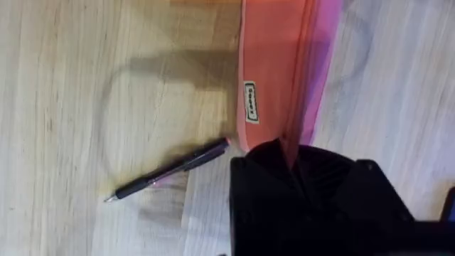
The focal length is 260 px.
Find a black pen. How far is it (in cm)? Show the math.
Location: (212, 149)
Edges: (108, 201), (229, 142)
Size in pixels = sqrt((229 - 108)^2 + (201 - 142)^2) = 135 px
True size: about 14.5 cm
Distance = focal length * true size / size in pixels = 260 * 14.5 / 135 = 27.9 cm
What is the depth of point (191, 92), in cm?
26.5
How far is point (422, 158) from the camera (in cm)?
28.3
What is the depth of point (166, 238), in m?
0.284
